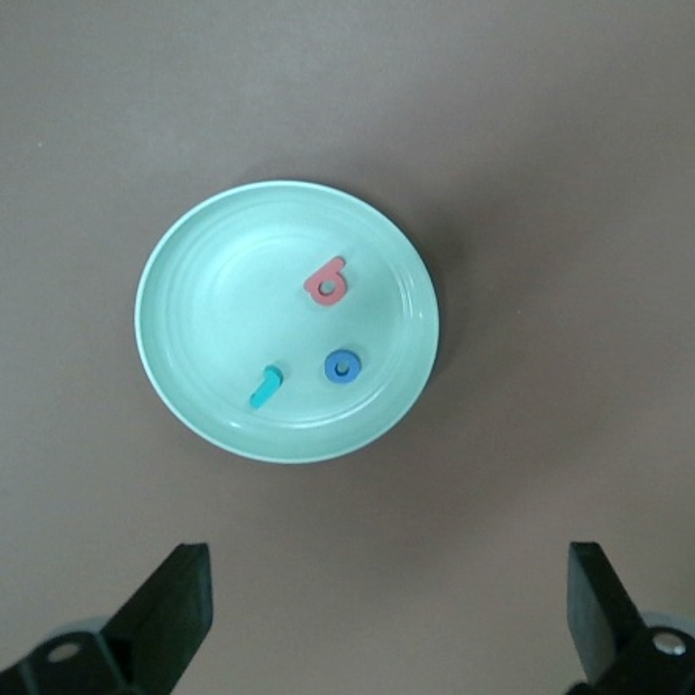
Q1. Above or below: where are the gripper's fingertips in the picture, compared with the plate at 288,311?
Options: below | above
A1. below

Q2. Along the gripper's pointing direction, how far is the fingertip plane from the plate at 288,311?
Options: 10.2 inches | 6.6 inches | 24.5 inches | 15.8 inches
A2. 10.2 inches

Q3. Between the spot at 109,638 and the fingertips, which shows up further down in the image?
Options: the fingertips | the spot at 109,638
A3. the spot at 109,638

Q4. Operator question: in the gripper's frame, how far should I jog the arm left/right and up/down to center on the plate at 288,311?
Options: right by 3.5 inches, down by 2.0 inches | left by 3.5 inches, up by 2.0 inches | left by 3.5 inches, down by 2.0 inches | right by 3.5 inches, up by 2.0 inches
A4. left by 3.5 inches, up by 2.0 inches

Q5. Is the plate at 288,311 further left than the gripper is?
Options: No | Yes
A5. Yes

